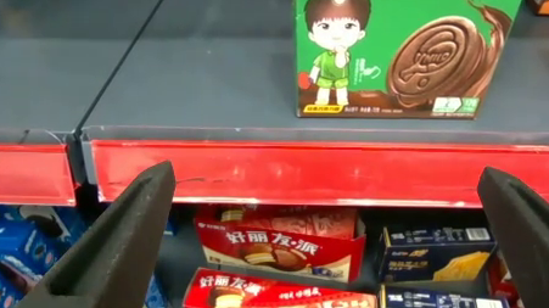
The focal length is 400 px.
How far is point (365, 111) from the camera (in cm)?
24.1
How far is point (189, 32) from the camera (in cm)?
34.1
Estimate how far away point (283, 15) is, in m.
0.359
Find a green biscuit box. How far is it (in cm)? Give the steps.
Location: (402, 31)
Endpoints: (296, 43), (505, 43)
Size in pixels = 505 - 296 = 209 px
True size: about 11.0 cm
Distance = focal length * true size / size in pixels = 400 * 11.0 / 209 = 21.1 cm
